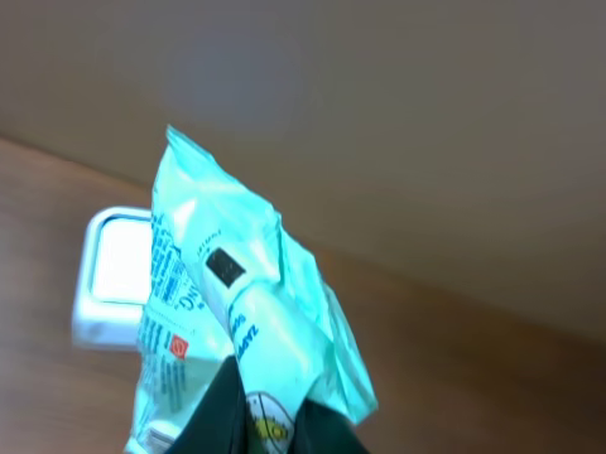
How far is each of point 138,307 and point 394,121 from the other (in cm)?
29.4

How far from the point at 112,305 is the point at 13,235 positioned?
167 millimetres

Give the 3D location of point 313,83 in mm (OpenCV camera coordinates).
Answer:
(9, -125, 359)

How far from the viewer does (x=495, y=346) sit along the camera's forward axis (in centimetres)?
60.8

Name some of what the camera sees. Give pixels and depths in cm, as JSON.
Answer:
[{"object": "teal plastic packet", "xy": [237, 271], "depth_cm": 8.5}, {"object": "white barcode scanner", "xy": [109, 288], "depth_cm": 36.7}]

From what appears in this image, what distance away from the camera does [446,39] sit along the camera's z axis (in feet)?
1.036

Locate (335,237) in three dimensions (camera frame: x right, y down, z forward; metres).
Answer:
(0.042, 0.014, 0.553)

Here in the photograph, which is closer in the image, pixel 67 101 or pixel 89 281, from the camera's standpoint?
pixel 89 281

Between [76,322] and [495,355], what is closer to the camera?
[76,322]

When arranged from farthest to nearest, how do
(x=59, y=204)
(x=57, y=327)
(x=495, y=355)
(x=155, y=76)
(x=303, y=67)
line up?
(x=495, y=355) → (x=59, y=204) → (x=57, y=327) → (x=155, y=76) → (x=303, y=67)

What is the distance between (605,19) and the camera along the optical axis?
0.295 metres

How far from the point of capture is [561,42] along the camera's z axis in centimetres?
31.0

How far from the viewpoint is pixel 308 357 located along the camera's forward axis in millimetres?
72

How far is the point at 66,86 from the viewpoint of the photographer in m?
0.391

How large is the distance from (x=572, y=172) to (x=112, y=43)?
17.40 inches

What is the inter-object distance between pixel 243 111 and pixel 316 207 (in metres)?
0.159

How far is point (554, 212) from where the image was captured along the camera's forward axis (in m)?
0.459

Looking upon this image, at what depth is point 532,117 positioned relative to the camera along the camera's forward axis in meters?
0.364
